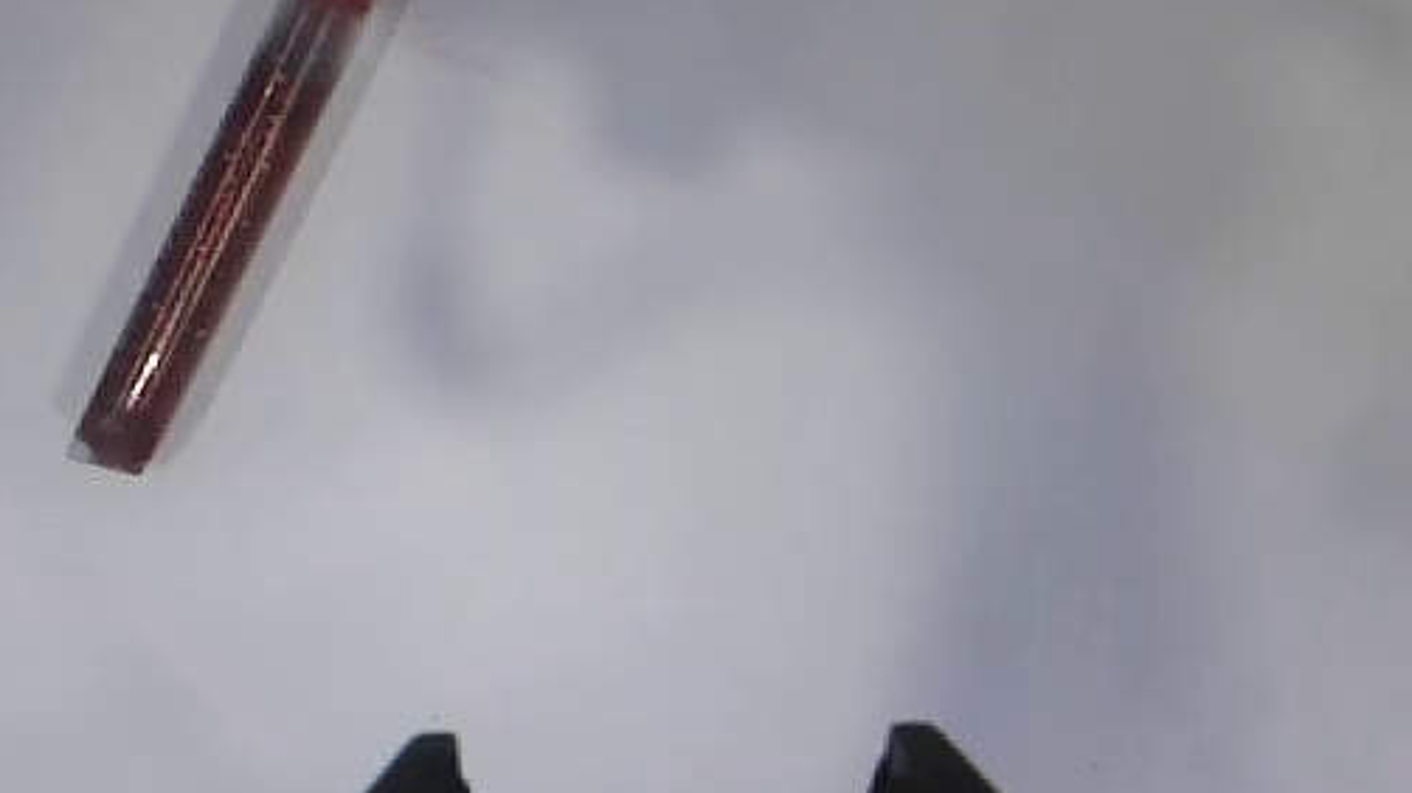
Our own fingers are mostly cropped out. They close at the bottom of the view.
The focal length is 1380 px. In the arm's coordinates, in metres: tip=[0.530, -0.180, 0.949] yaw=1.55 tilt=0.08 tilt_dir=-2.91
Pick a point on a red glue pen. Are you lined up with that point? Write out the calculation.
Red glue pen: at (254, 153)
Going straight down, the gripper lands at: (663, 337)
Gap right in the picture ~ -0.073 m
Gap up in the picture ~ 0.035 m
Picture right, in the arm's axes = (cos(yaw), sin(yaw)) = (cos(1.55), sin(1.55)) = (0.021, 1.000)
Picture up, in the arm's axes = (-sin(yaw), cos(yaw)) = (-1.000, 0.021)
Move = gap right * picture right + gap up * picture up = -0.073 * (0.021, 1.000) + 0.035 * (-1.000, 0.021) = (-0.037, -0.072) m
New position = tip + move = (0.530, -0.180) + (-0.037, -0.072) = (0.493, -0.252) m
Length of the move = sqrt((-0.037)**2 + (-0.072)**2) = 0.081 m
Lined up (within 0.02 m)? 0.081 >= 0.02, so no
